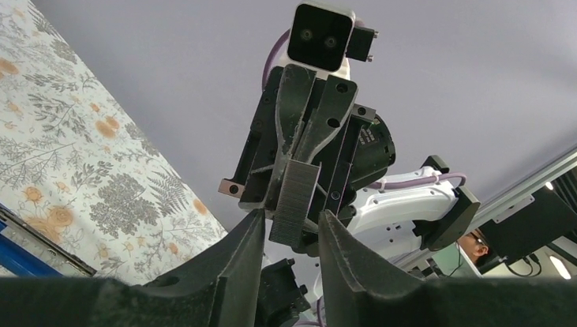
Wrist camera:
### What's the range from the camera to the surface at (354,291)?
approximately 6.1 centimetres

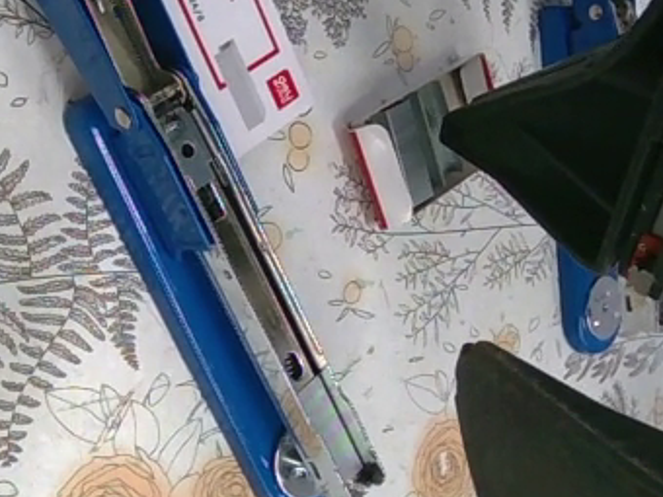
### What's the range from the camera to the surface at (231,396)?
approximately 25.0 centimetres

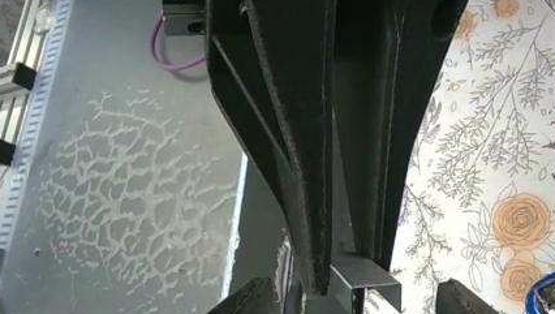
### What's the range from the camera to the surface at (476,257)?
approximately 36.8 centimetres

